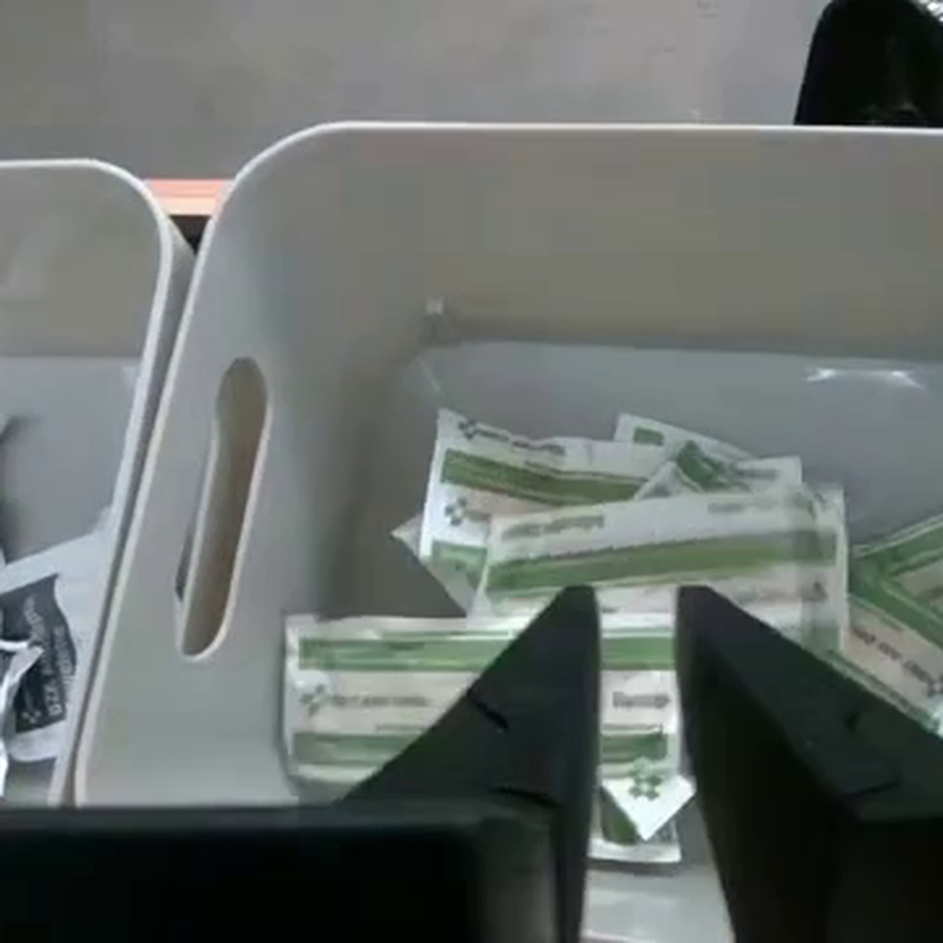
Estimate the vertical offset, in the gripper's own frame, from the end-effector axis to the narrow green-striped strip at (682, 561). Down: 1.1 inches
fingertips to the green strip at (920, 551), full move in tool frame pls Right: 2.8 inches; down: 1.1 inches; forward: 3.1 inches
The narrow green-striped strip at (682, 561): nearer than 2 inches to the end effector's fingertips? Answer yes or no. No
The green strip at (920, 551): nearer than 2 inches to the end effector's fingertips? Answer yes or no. No
